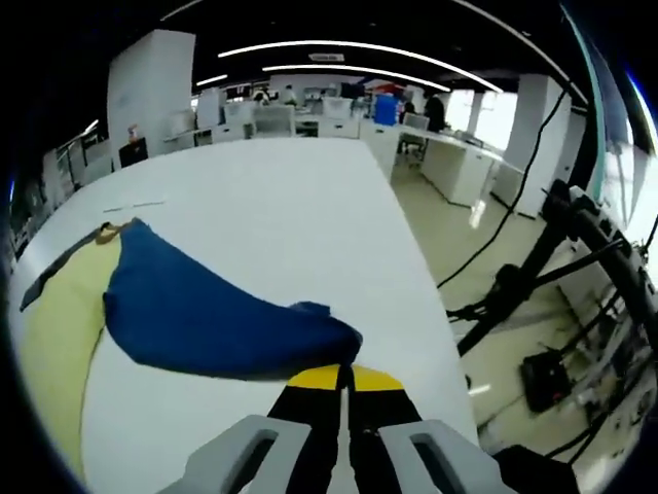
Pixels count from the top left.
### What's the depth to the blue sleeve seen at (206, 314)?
It's 158 mm away.

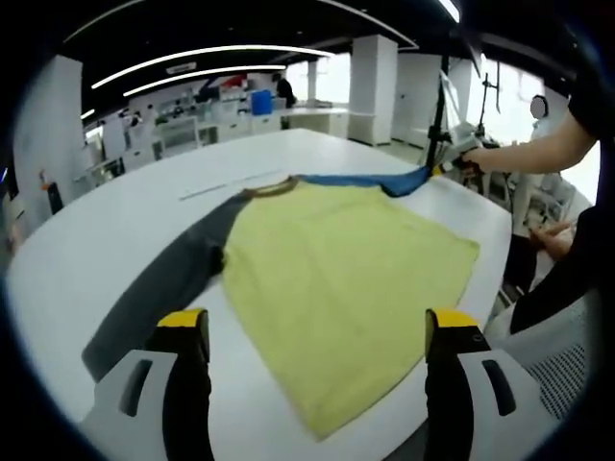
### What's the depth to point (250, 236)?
It's 302 mm away.

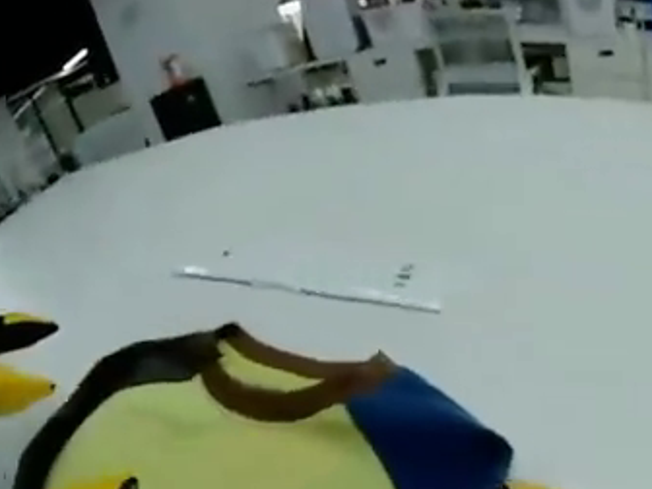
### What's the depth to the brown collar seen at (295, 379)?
It's 242 mm away.

